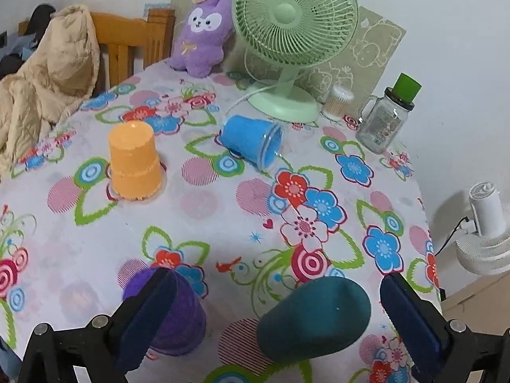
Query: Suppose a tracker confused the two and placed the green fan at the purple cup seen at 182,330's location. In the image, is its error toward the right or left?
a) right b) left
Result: b)
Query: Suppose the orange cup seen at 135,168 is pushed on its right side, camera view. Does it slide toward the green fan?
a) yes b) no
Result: b)
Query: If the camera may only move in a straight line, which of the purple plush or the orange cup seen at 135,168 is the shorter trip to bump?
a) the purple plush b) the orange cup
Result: b)
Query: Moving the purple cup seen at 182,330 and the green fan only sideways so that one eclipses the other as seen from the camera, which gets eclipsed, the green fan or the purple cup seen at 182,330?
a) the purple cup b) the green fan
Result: b)
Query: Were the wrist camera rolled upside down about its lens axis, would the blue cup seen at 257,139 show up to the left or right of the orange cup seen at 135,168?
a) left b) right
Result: a)
